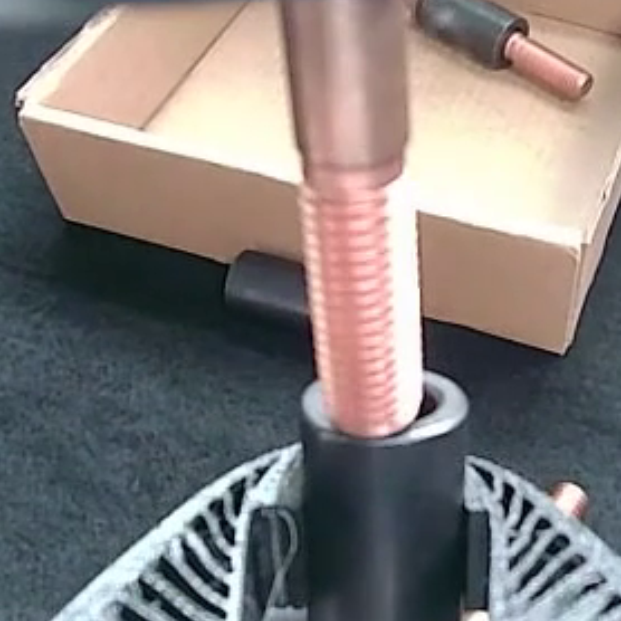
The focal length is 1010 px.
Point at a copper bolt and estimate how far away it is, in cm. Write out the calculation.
Position in the image: (537, 61)
Edge pixels: (505, 45), (586, 91)
Apparent span = √((586 − 505)² + (91 − 45)²) = 93 px
True span ≈ 3.2 cm
Depth = focal length × true span / apparent span = 1010 × 3.2 / 93 = 34.8 cm
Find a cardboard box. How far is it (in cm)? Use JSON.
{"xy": [526, 184], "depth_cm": 31.7}
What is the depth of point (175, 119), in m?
0.333
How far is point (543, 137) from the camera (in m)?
0.331
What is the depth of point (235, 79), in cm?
34.8
